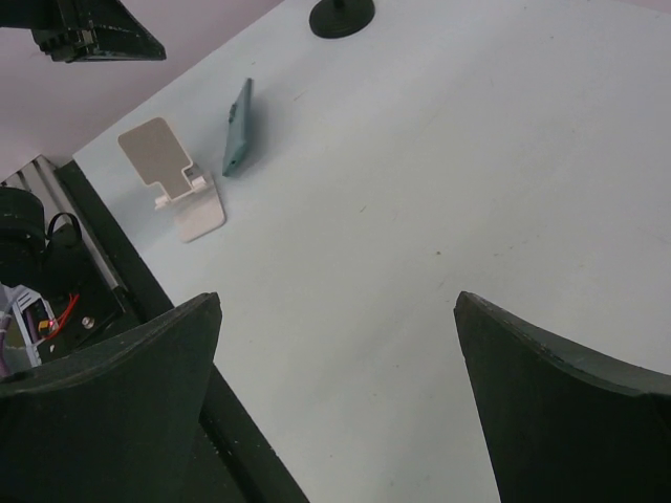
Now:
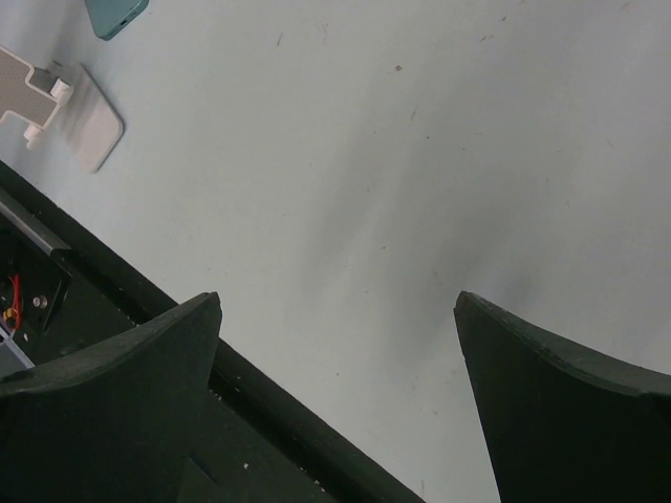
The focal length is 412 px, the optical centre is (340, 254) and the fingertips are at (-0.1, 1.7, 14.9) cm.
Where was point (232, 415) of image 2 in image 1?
[223, 470]
